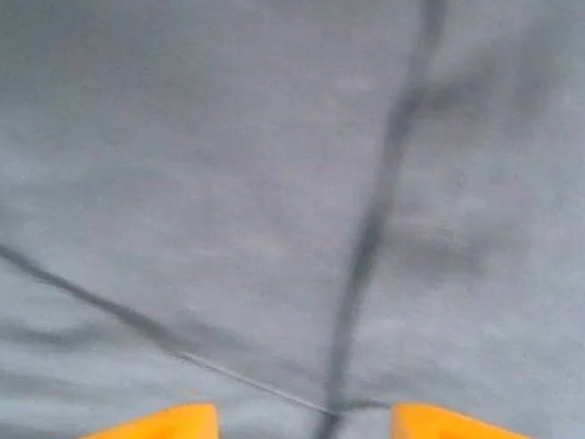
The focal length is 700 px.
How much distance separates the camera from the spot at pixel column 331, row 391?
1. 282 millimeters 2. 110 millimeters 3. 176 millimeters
3
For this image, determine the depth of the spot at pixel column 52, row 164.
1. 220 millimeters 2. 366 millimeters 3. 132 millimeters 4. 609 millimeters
3
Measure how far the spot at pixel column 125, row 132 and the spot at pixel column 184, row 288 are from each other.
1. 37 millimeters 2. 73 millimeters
1
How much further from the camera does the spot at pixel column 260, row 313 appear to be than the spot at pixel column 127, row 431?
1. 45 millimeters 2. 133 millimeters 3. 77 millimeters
3
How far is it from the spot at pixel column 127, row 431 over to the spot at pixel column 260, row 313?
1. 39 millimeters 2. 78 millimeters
2
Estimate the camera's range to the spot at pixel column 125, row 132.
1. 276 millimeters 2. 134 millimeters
2
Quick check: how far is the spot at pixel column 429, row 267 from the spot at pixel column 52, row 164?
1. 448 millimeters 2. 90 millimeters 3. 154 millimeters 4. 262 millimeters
2
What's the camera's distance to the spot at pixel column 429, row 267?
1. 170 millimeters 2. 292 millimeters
1
